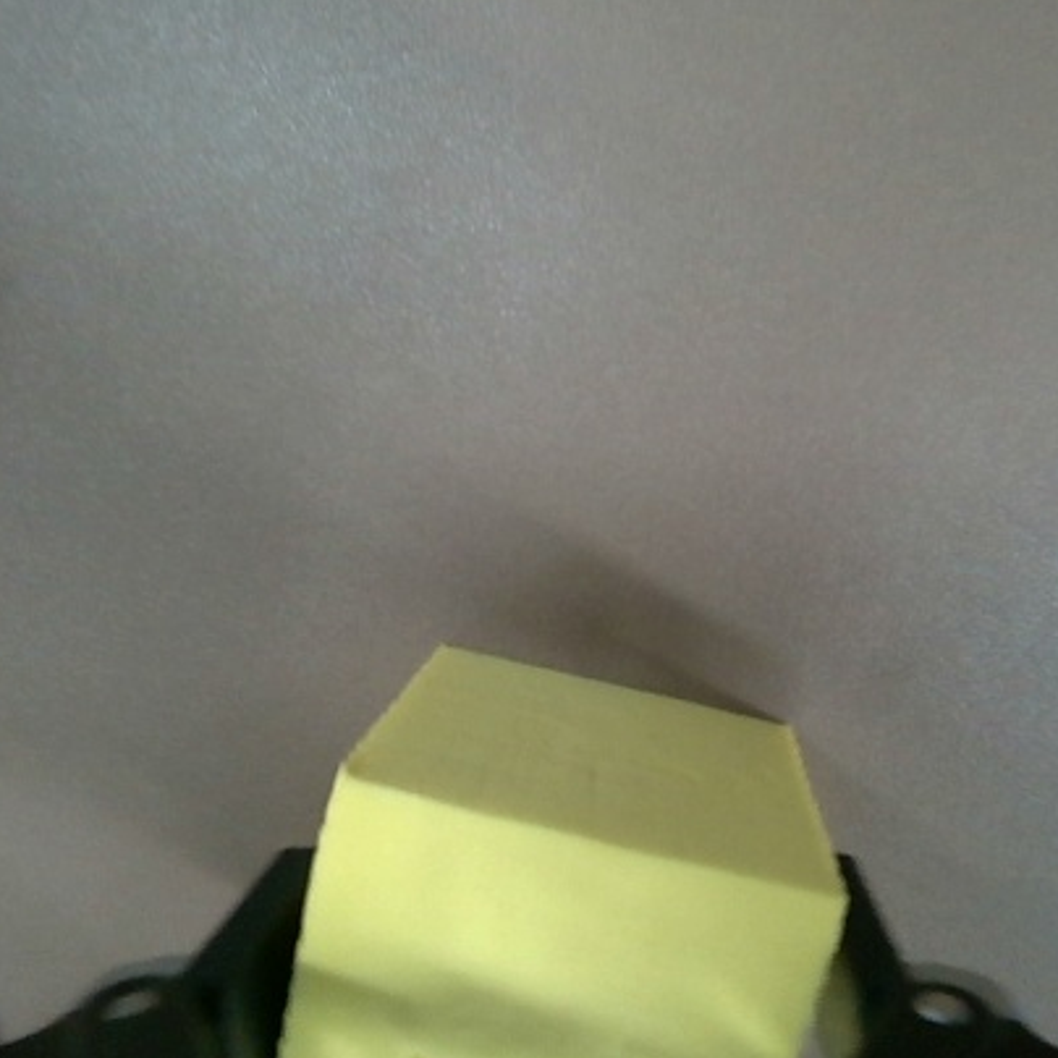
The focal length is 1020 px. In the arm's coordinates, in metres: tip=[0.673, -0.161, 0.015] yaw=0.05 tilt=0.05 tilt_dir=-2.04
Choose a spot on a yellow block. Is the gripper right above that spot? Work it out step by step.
Yellow block: at (556, 910)
Spot straight below the gripper: (565, 926)
Offset right in the picture ≈ 0.003 m
Offset up in the picture ≈ 0.025 m
Picture right, in the arm's axes = (cos(yaw), sin(yaw)) = (cos(0.05), sin(0.05)) = (0.999, 0.050)
Picture up, in the arm's axes = (-sin(yaw), cos(yaw)) = (-0.050, 0.999)
Move = offset right · picture right + offset up · picture up = 0.003 · (0.999, 0.050) + 0.025 · (-0.050, 0.999) = (0.002, 0.025) m
New position = tip + move = (0.673, -0.161) + (0.002, 0.025) = (0.675, -0.136) m
Distance to move = √(0.002² + 0.025²) = 0.025 m
Lined up (within 0.02 m)? 0.025 ≥ 0.02, so no
